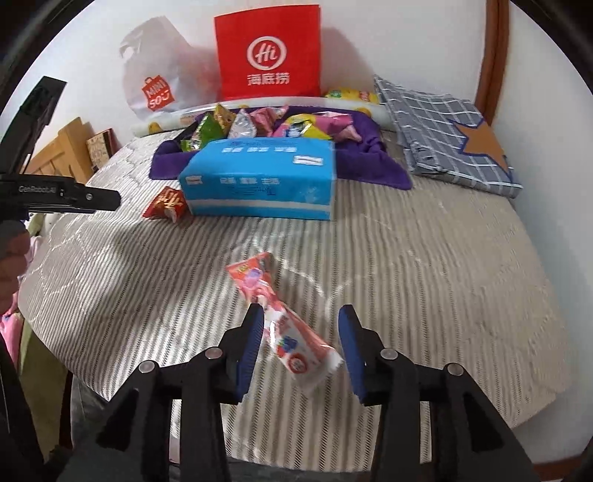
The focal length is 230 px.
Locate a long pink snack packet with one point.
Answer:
(282,326)

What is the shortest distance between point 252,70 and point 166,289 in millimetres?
476

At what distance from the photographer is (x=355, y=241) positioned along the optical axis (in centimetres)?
21.7

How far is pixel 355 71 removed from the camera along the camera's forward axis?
0.44 metres

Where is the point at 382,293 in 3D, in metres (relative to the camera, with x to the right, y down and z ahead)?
(0.068, 0.035, 0.182)

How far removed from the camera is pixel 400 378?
0.06 metres

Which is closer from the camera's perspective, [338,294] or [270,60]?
[338,294]

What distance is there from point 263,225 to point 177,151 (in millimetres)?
235

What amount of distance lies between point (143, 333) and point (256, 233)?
14.6 centimetres

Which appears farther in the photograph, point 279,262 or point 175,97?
point 175,97

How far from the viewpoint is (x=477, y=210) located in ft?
0.85

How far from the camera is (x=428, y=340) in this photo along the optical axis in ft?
0.51

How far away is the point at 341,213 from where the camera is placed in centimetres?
24.2

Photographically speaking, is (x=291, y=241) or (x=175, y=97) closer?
(x=291, y=241)

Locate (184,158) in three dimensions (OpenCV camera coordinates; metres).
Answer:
(-0.164, -0.133, 0.272)

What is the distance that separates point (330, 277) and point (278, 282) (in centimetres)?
4.4

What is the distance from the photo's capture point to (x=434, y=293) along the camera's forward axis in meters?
0.18

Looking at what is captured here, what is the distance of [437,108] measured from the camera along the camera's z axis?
0.38 metres
